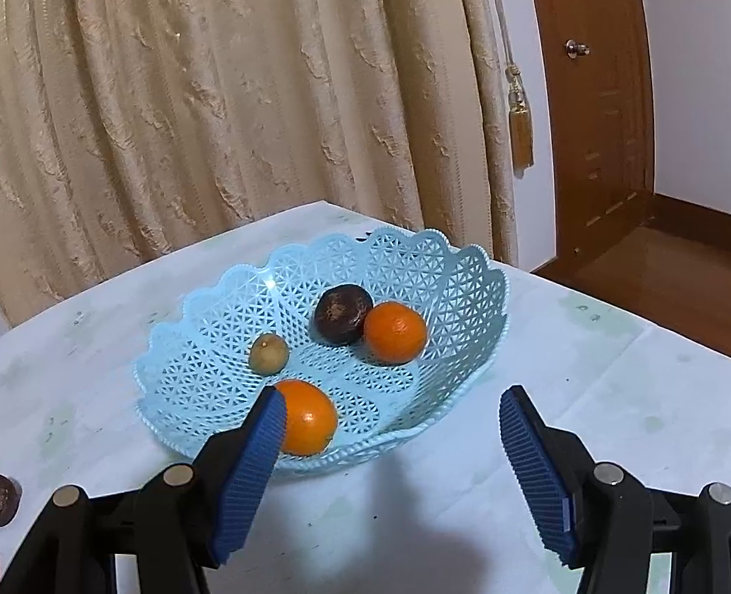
Comparing how far the point at (139, 304) and the point at (388, 82) are from the camera, the farther is the point at (388, 82).
Of the point at (639, 405) and the point at (77, 245), the more remote from the camera is the point at (77, 245).
The point at (126, 475) sits 21 cm from the camera.
The estimated depth of the point at (600, 102) from the camera is 139 cm.
The point at (409, 295) is at a depth of 28 cm.
Measured point to point, the point at (409, 295) and the point at (139, 304) are 33 cm apart.
The Euclidean distance from the point at (600, 102) to the point at (126, 475) measures 189 cm.
